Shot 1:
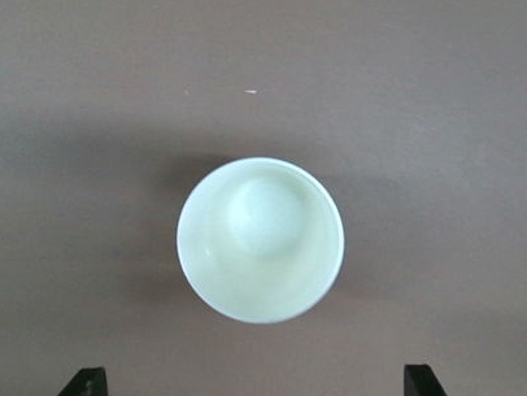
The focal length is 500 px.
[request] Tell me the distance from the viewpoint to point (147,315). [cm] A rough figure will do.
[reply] 32
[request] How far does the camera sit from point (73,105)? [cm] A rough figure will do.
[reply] 31
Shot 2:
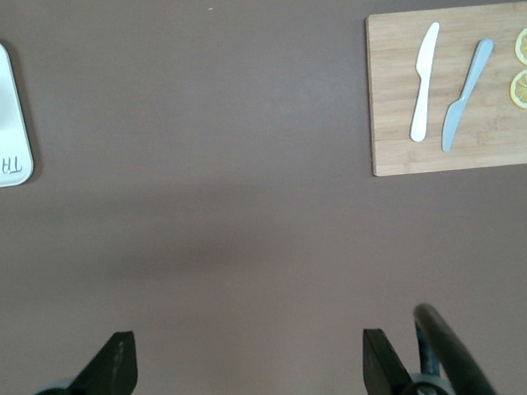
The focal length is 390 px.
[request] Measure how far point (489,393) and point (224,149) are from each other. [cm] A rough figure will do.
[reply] 53
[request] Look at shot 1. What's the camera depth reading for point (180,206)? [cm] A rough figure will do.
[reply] 31
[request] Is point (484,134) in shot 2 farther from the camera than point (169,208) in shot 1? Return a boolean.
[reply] true
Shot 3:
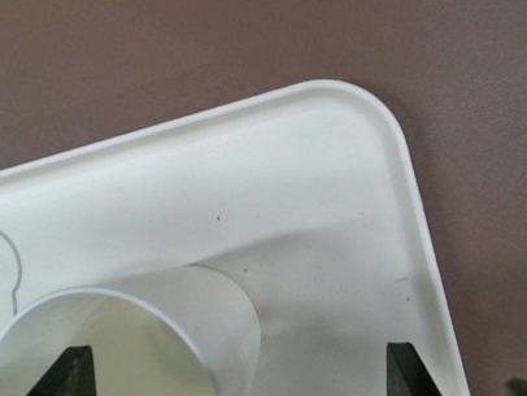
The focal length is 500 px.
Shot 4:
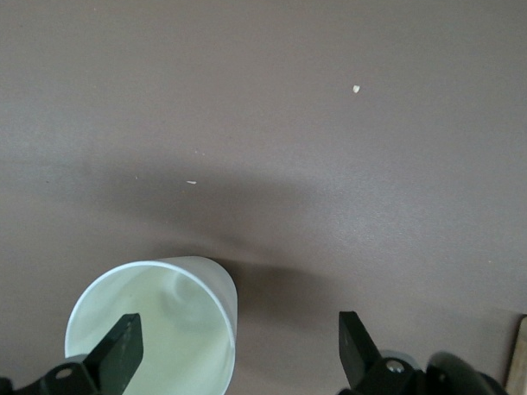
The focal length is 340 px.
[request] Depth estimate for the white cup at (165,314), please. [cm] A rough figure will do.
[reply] 22
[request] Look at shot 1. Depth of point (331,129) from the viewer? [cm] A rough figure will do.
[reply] 30
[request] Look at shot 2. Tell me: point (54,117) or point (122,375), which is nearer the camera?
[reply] point (122,375)
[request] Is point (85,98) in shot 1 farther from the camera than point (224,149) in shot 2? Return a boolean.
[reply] false
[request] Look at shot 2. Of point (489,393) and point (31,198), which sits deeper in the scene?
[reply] point (31,198)
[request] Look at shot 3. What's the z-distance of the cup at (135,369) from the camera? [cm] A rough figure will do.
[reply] 21
